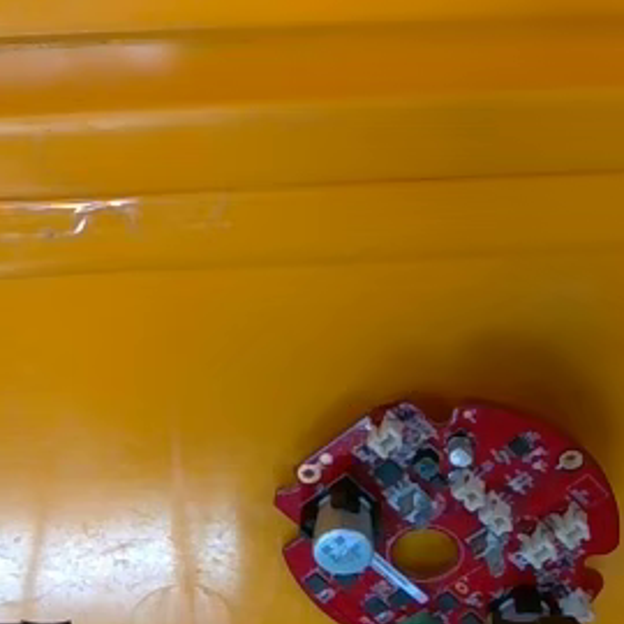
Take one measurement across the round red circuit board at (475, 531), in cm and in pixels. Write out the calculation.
Real size ≈ 8.6 cm
Endpoints: (301, 531), (618, 531)
Apparent size = 618 - 301 = 317 px
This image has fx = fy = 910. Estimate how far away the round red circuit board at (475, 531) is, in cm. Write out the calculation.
Depth = focal length * real size / apparent size = 910 * 8.6 / 317 = 24.7 cm
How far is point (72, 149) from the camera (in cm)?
15.5
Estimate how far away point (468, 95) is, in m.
0.155
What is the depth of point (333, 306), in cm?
23.6
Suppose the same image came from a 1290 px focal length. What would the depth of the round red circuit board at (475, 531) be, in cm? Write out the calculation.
Depth = focal length * real size / apparent size = 1290 * 8.6 / 317 = 35.0 cm
